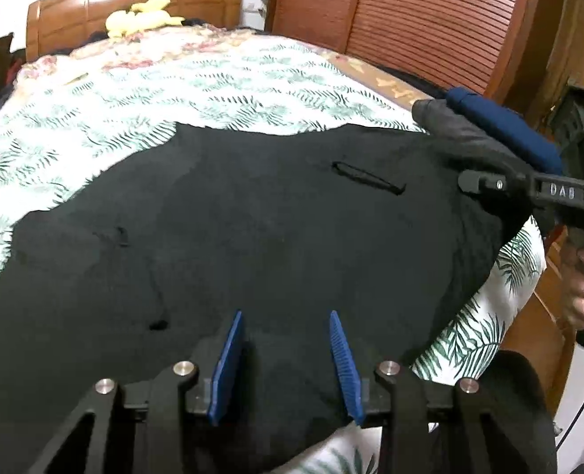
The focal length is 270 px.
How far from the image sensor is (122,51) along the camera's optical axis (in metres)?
0.90

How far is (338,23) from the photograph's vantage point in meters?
0.95

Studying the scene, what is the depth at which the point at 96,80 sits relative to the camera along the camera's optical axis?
0.54m

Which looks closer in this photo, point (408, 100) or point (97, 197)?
point (97, 197)

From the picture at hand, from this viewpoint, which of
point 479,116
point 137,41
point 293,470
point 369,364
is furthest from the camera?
point 137,41

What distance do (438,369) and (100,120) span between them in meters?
0.61

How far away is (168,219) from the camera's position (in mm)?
179

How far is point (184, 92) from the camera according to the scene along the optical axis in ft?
1.61

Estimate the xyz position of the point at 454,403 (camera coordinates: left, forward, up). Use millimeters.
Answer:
(-49, 59, -49)

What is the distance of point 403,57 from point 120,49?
1285mm

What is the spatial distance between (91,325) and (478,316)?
0.31 metres

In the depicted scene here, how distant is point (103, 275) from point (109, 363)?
0.190 ft

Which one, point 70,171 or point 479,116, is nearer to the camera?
point 70,171

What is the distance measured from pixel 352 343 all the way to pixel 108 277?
14.3 cm

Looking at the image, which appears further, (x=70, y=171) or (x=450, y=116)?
(x=450, y=116)

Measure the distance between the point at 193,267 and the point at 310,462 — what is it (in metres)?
0.14

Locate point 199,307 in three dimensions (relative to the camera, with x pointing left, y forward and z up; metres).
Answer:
(0.050, 0.136, -0.037)

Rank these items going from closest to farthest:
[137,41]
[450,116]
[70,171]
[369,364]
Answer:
[369,364]
[70,171]
[450,116]
[137,41]

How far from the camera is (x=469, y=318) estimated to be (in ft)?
0.67

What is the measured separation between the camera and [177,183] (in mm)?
205

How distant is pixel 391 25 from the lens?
750 millimetres

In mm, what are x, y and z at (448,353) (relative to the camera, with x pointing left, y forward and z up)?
(-130, 184, -95)

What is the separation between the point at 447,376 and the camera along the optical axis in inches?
6.92
